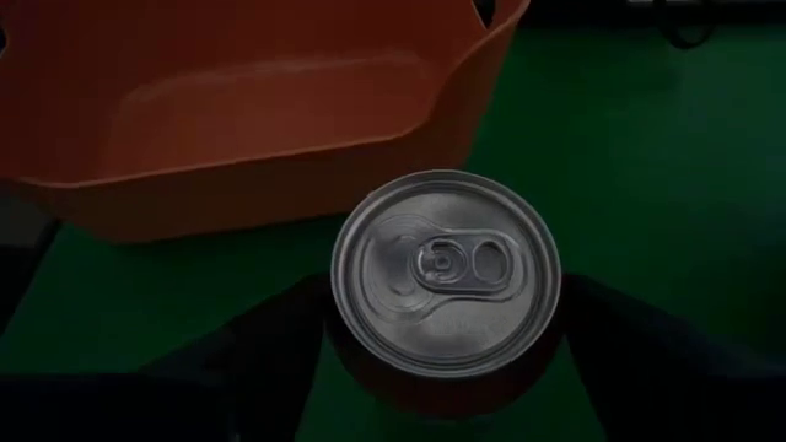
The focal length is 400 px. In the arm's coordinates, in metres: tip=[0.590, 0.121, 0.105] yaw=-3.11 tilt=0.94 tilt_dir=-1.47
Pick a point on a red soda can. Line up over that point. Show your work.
Red soda can: at (445, 270)
Spot straight below the gripper: (433, 291)
Offset right in the image ~ 0.002 m
Offset up in the image ~ 0.000 m
Image right, in the arm's axes = (cos(yaw), sin(yaw)) = (cos(-3.11), sin(-3.11)) = (-1.000, -0.032)
Image up, in the arm's axes = (-sin(yaw), cos(yaw)) = (0.032, -1.000)
Move = offset right * image right + offset up * image up = 0.002 * (-1.000, -0.032) + 0.000 * (0.032, -1.000) = (-0.002, 0.000) m
New position = tip + move = (0.590, 0.121) + (-0.002, 0.000) = (0.588, 0.121) m
Length of the move = sqrt((-0.002)**2 + 0.000**2) = 0.002 m
Already lined up (within 0.02 m)? 0.002 < 0.02, so yes
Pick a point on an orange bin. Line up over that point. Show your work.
Orange bin: at (246, 111)
Spot straight below the gripper: (433, 291)
Offset right in the image ~ -0.126 m
Offset up in the image ~ 0.180 m
Image right, in the arm's axes = (cos(yaw), sin(yaw)) = (cos(-3.11), sin(-3.11)) = (-1.000, -0.032)
Image up, in the arm's axes = (-sin(yaw), cos(yaw)) = (0.032, -1.000)
Move = offset right * image right + offset up * image up = -0.126 * (-1.000, -0.032) + 0.180 * (0.032, -1.000) = (0.132, -0.176) m
New position = tip + move = (0.590, 0.121) + (0.132, -0.176) = (0.722, -0.055) m
Length of the move = sqrt(0.132**2 + (-0.176)**2) = 0.220 m
Already lined up (within 0.02 m)? 0.220 >= 0.02, so no
